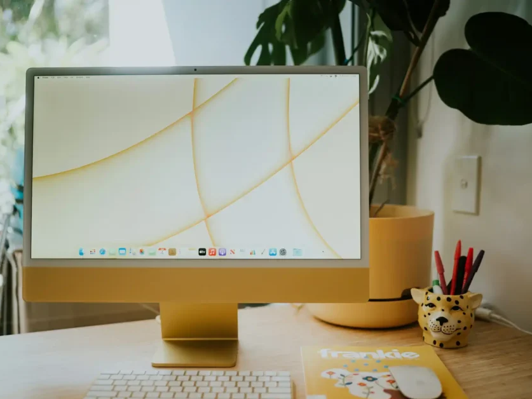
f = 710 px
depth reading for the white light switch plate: 134.0cm
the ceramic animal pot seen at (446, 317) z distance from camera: 110.0cm
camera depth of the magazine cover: 95.7cm
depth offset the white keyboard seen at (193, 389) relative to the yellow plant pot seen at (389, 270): -22.9cm
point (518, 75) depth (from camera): 111.6cm
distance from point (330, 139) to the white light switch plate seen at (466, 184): 40.9cm
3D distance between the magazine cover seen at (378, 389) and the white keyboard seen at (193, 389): 24.8cm
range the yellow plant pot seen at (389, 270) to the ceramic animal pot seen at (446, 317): 13.4cm
